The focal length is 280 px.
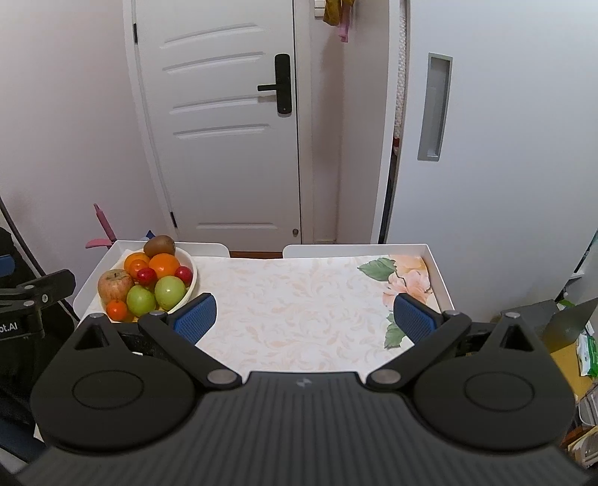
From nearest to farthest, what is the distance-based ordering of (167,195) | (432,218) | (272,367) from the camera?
(272,367) → (432,218) → (167,195)

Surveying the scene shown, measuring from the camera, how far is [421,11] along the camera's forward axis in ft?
1.01

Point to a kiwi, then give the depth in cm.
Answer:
[160,246], 46.3 cm

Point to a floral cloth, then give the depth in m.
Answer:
(299,299), 0.448 m

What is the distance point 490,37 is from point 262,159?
1.14m

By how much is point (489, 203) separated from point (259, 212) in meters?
1.19

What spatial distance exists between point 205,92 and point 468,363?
1.35m

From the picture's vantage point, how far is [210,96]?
1.13 meters

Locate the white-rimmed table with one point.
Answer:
(435,262)

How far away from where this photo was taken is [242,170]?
1359mm

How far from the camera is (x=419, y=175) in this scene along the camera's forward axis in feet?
1.61

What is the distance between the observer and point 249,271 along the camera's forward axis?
49.8cm

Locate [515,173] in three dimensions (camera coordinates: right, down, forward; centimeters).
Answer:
(46.7, -13.0, 47.3)

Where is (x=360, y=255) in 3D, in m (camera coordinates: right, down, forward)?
(0.106, 0.044, 0.512)

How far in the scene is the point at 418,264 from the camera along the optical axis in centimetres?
48.7

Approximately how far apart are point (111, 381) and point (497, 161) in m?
0.64

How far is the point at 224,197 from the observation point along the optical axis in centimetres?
145.6

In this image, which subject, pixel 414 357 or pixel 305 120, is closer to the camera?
pixel 414 357

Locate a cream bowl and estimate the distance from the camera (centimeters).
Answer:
(191,279), 44.7 centimeters

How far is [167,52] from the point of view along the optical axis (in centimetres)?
98.4

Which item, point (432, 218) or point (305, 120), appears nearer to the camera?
point (432, 218)

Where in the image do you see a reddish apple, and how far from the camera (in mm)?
[115, 285], 376 mm
